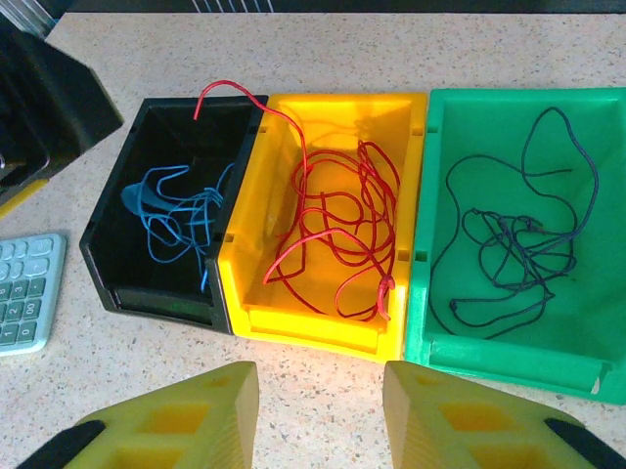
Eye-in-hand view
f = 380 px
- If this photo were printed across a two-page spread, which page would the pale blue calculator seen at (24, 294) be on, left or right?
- left
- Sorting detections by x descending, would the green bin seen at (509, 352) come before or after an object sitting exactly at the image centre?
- before
